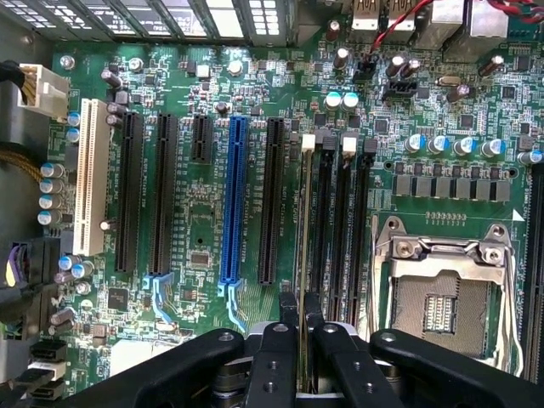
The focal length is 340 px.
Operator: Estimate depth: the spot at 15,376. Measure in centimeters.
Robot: 19.2 centimeters
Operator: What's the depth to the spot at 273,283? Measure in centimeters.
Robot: 18.2 centimeters
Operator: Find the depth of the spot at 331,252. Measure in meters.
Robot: 0.183 meters
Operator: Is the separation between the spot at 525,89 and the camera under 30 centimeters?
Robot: yep
